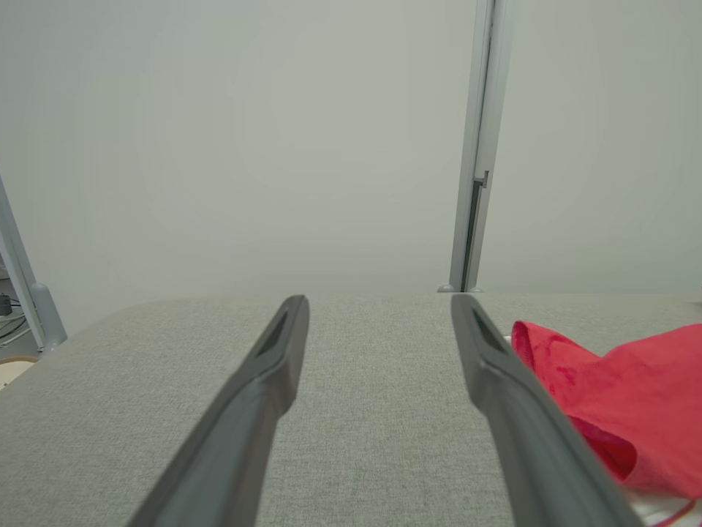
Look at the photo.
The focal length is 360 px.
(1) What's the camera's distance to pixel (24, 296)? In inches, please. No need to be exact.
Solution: 35 in.
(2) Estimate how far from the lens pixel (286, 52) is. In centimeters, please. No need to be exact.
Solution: 68 cm.
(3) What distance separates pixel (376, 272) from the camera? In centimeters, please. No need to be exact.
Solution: 81 cm.
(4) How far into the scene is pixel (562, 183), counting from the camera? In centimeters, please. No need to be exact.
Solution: 70 cm.
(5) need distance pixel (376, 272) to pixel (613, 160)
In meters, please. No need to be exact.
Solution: 0.54 m.
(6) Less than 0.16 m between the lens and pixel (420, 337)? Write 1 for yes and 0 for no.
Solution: 0
